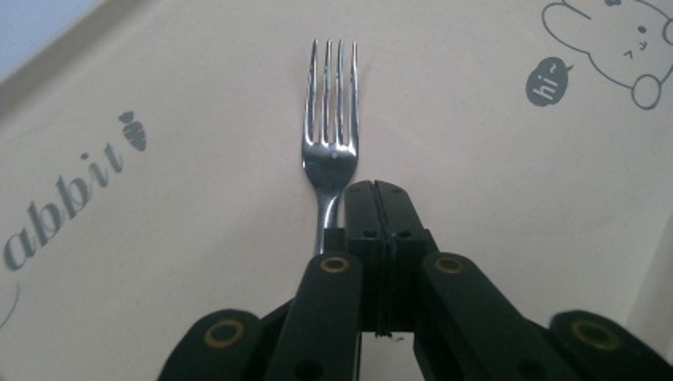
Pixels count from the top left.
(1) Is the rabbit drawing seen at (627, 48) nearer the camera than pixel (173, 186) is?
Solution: No.
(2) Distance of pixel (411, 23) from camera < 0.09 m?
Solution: No.
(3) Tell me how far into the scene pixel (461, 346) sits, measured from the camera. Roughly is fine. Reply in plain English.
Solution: 0.05 m from the camera.
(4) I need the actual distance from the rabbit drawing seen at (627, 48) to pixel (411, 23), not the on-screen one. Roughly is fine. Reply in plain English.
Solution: About 0.11 m.
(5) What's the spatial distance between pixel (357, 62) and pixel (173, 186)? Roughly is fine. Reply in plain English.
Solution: Estimated: 0.10 m.
